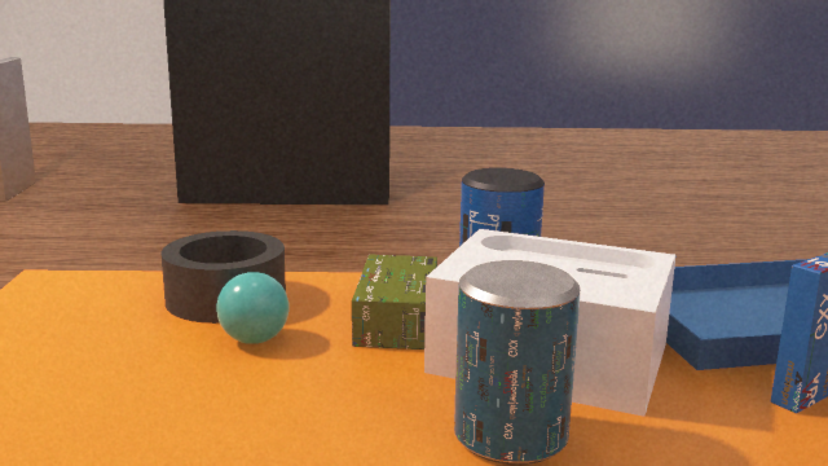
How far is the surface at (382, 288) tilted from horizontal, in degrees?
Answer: Approx. 0 deg.
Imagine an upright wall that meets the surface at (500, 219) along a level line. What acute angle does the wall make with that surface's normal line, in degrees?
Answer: Approx. 90 deg.
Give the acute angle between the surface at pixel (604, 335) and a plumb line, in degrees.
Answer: Approx. 0 deg.
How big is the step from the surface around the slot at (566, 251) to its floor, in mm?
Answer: Approx. 12 mm.
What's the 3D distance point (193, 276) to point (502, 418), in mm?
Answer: Approx. 317 mm.
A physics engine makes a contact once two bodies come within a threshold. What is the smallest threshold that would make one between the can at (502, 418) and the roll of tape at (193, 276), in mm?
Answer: Approx. 234 mm.
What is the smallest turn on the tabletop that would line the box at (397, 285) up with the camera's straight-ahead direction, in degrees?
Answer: Approx. 4 deg.
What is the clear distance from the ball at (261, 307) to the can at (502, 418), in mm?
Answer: Approx. 172 mm.
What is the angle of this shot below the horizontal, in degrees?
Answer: Approx. 18 deg.
